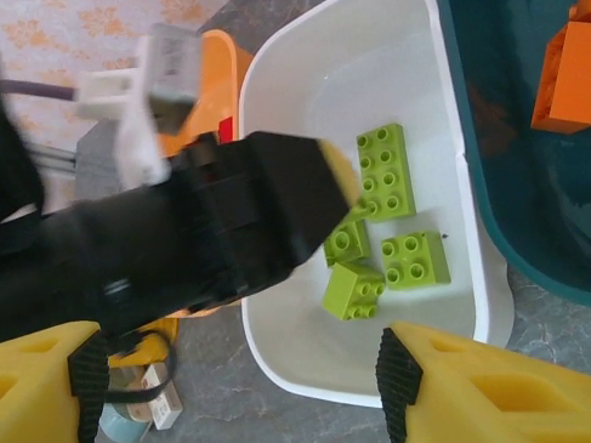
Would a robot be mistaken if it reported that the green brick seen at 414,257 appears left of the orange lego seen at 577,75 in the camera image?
no
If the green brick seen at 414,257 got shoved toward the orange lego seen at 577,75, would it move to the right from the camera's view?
yes
